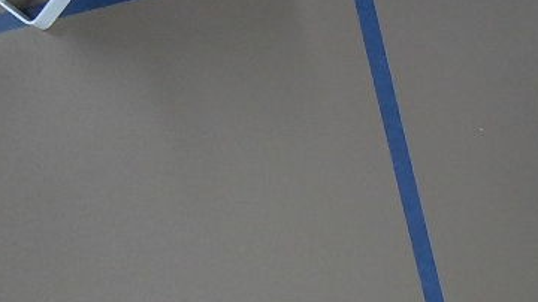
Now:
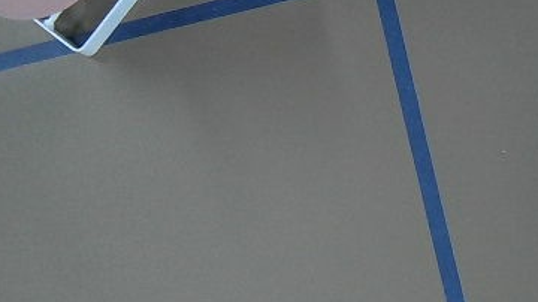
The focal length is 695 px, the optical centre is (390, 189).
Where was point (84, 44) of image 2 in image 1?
[37, 16]
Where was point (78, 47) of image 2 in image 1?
[31, 19]
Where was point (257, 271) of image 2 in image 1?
[224, 255]
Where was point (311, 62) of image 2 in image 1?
[279, 35]
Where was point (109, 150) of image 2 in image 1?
[67, 129]
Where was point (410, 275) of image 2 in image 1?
[383, 259]
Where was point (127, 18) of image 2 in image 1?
out of view
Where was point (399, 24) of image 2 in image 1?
out of view
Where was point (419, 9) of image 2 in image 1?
out of view
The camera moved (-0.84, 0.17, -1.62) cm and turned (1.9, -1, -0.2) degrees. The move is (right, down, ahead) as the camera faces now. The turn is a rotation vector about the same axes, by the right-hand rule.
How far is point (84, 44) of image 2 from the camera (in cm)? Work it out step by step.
Match in image 1: (37, 16)
Lens distortion: small
With the camera's turn undone = (37, 16) rotated by (-1.9, 1, 0.2) degrees = (55, 40)
Shift in x = 55 - 84 = -29 px
Pixels from centre = 55 - 390 = -335 px
Depth = (focal length * move right - pixels from centre * move ahead) / shift = (695 * (-0.84) - (-335) * (-1.62)) / (-29) = (-583.8 - 542.7) / (-29) = -1126.5 / (-29) = 38.8 cm
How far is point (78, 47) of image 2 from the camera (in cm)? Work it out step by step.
Match in image 1: (31, 19)
Lens distortion: small
With the camera's turn undone = (31, 19) rotated by (-1.9, 1, 0.2) degrees = (49, 43)
Shift in x = 49 - 78 = -29 px
Pixels from centre = 49 - 390 = -341 px
Depth = (focal length * move right - pixels from centre * move ahead) / shift = (695 * (-0.84) - (-341) * (-1.62)) / (-29) = (-583.8 - 552.42) / (-29) = -1136.22 / (-29) = 39.2 cm
